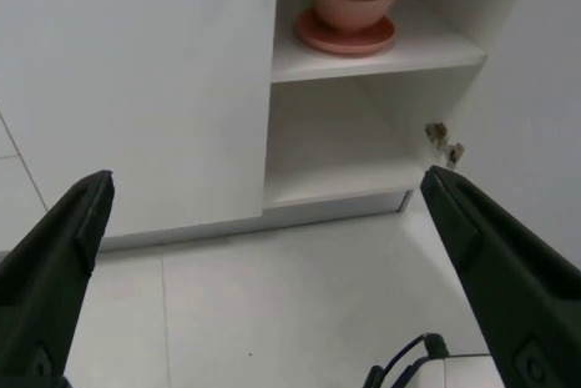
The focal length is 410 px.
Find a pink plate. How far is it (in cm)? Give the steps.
Location: (369, 40)
Edges: (296, 28), (393, 39)
Apparent size = √((393 − 296)² + (39 − 28)²) = 98 px
True size ≈ 16.2 cm
Depth = focal length × true size / apparent size = 410 × 16.2 / 98 = 67.8 cm
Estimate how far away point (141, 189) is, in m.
0.731
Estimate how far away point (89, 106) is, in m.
0.601
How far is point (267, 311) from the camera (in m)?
0.817
